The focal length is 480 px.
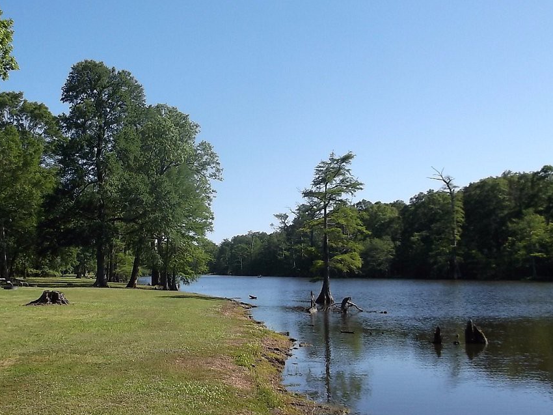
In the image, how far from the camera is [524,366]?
71.6ft

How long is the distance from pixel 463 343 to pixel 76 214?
39.5m

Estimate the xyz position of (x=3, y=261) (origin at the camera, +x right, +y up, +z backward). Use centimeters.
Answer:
(-3630, -714, -6079)

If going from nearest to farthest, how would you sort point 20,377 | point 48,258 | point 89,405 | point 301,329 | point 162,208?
point 89,405
point 20,377
point 301,329
point 162,208
point 48,258

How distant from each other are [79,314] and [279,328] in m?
13.1

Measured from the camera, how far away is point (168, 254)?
51462 millimetres

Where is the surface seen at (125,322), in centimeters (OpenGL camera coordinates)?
(-731, -559, -2252)

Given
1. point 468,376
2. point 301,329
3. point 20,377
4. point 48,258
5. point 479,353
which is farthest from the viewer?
point 48,258

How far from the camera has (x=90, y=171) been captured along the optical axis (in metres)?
50.6

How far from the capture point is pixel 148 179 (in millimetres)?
50057

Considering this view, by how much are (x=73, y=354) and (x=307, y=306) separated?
37192 mm

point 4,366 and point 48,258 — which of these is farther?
point 48,258

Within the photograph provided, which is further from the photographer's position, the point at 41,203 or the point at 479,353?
the point at 41,203

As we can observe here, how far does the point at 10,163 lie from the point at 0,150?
1.88 metres

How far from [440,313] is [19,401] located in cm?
3961

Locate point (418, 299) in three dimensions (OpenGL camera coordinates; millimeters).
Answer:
(16490, -10827, -57580)

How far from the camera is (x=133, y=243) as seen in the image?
168 ft

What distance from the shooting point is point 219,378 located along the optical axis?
1372 cm

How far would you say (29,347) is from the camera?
50.5ft

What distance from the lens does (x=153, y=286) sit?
58891mm

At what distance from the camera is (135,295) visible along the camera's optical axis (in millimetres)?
40576

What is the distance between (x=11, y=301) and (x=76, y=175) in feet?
76.2

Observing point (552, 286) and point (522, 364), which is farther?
point (552, 286)
